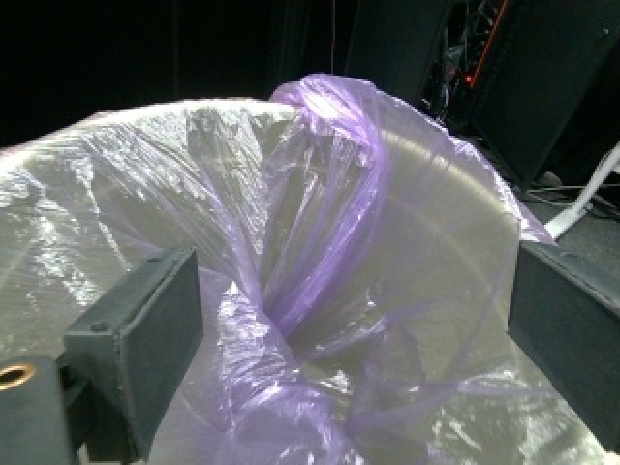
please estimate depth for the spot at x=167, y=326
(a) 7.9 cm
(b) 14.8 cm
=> a
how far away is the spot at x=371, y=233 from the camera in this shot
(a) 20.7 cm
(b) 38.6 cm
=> a
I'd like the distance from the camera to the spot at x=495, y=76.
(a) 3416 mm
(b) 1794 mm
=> b
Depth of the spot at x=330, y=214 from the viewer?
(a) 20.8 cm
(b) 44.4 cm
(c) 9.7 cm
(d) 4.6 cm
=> a
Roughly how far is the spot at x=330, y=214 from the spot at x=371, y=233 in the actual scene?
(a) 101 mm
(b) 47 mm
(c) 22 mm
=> c
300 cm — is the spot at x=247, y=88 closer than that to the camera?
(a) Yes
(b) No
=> a
